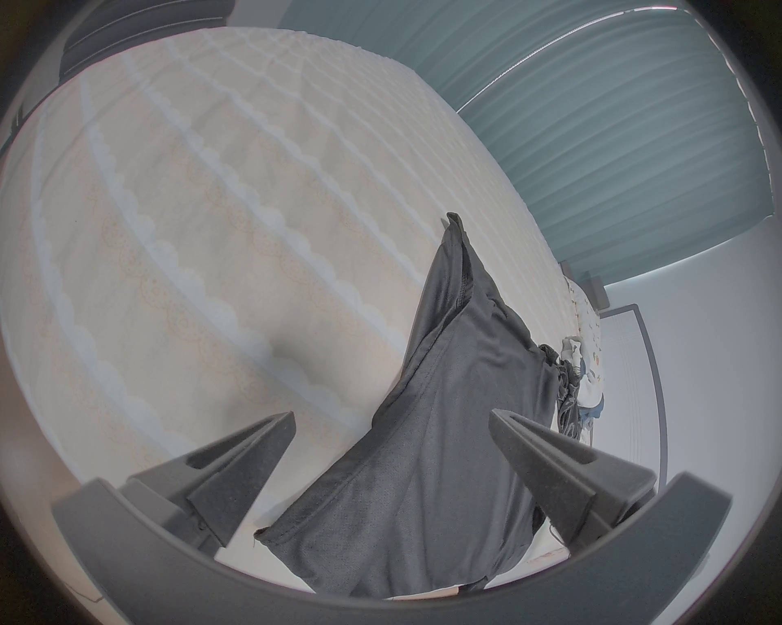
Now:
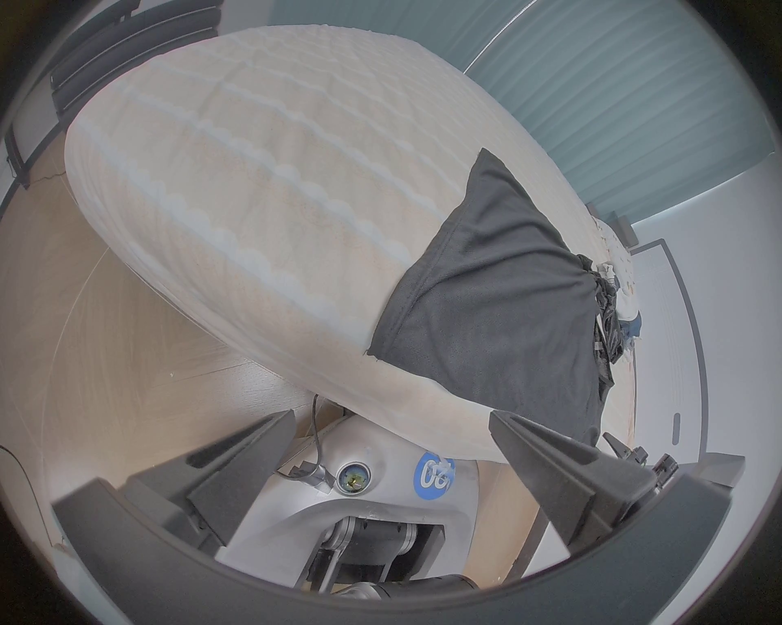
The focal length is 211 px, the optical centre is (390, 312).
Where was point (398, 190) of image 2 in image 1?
[206, 327]
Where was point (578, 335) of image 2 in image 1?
hidden
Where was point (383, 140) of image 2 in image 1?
[227, 212]
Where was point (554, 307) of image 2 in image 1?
[486, 449]
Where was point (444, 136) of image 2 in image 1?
[368, 191]
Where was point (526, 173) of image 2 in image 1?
[496, 239]
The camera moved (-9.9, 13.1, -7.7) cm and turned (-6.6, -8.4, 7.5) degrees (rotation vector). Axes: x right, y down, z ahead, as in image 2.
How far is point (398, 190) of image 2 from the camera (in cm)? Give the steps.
Match in image 1: (206, 327)
Lens distortion: too large to triangulate
Estimated depth ~ 19.2 cm
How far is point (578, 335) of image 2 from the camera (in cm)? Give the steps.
Match in image 1: hidden, so can't triangulate
Estimated depth ~ 32.6 cm
